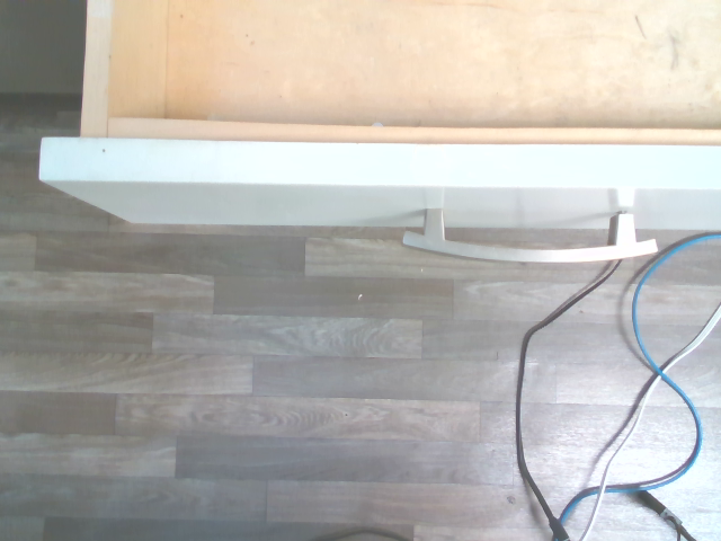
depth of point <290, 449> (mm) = 1114
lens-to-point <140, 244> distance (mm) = 1139
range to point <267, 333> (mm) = 1127
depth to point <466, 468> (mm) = 1112
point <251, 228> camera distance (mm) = 1148
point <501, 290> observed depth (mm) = 1131
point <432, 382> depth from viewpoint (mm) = 1122
